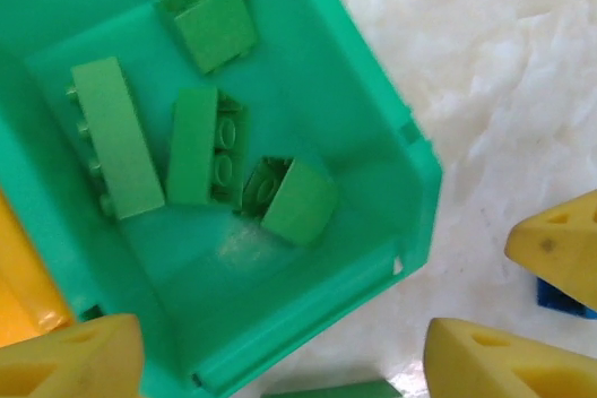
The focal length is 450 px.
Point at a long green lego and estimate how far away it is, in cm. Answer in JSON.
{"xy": [124, 166], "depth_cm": 17.2}
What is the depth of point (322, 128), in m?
0.197
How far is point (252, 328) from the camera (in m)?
0.165
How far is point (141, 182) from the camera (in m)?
0.172
